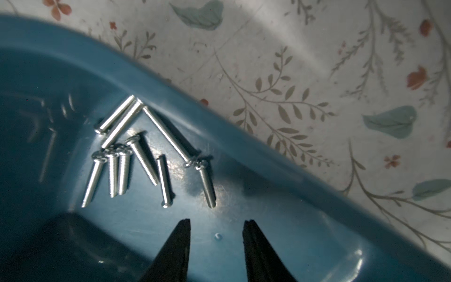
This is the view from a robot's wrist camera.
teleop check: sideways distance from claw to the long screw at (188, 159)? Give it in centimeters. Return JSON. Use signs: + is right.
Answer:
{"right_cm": -2.1}
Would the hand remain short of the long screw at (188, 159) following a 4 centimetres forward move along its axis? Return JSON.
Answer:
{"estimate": false}
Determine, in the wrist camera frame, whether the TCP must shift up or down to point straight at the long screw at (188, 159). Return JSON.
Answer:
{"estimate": "up"}
